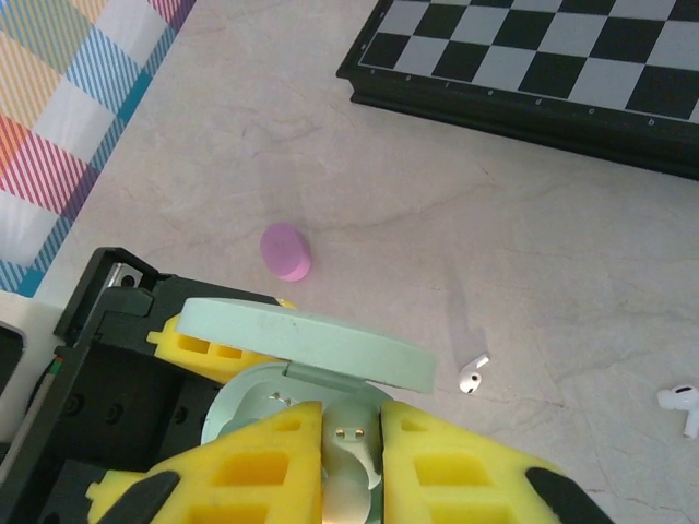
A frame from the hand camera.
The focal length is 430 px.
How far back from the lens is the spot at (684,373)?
280 millimetres
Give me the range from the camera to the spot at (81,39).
595 millimetres
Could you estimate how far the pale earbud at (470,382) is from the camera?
317 millimetres
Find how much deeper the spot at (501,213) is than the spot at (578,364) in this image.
58 millimetres
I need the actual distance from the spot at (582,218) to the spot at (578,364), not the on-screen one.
114 millimetres
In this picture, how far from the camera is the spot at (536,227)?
347 millimetres
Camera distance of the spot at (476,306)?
346 millimetres
